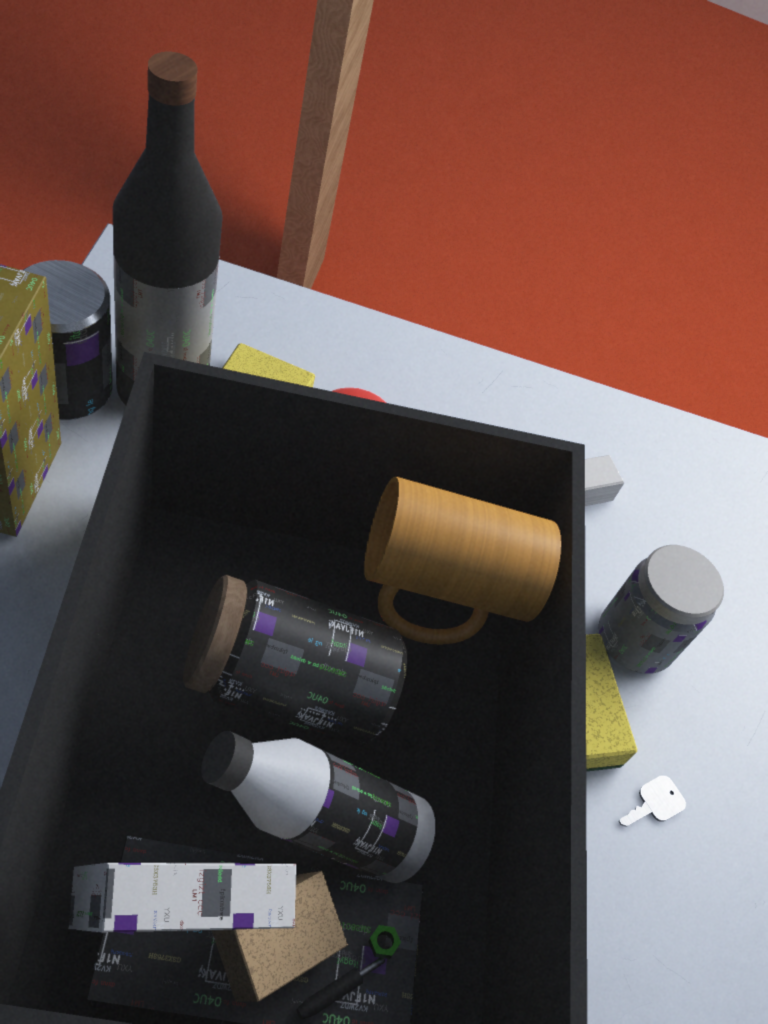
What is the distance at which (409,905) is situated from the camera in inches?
25.63

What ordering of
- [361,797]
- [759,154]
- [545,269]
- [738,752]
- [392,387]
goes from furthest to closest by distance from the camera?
1. [759,154]
2. [545,269]
3. [392,387]
4. [738,752]
5. [361,797]

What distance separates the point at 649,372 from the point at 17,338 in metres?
1.919

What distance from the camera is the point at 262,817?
59.3 cm

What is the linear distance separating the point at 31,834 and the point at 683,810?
1.486 ft

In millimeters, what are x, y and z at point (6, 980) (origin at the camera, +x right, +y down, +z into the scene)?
(-212, 263, 598)

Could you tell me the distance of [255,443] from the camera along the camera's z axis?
0.746 m

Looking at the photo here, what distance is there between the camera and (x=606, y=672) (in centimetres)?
78.8

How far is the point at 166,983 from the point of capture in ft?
1.980

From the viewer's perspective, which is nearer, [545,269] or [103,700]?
[103,700]

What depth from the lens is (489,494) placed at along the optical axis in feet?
2.511

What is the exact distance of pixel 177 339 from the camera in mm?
803

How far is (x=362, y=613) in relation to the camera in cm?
80.9

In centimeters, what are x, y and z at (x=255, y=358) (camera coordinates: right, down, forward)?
(-10.9, -13.0, 90.2)

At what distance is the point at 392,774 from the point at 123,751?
184 mm

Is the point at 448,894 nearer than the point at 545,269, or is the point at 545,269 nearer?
the point at 448,894

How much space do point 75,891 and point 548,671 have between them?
0.305 m
